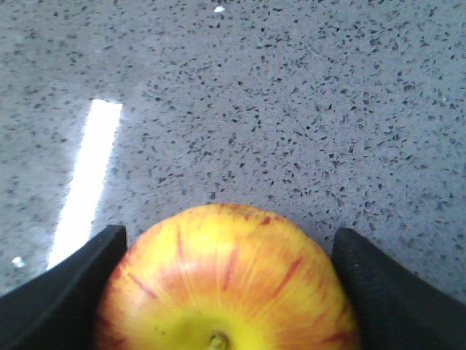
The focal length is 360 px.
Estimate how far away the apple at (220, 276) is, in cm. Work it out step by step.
Physical size ~ 5.7 cm
Edges: (111, 276), (336, 276)
Size in the image = 336 - 111 = 225 px
Depth = focal length * physical size / size in the image = 360 * 5.7 / 225 = 9.1 cm
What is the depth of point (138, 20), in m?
0.173
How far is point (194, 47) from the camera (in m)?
0.168
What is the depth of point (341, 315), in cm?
8.7
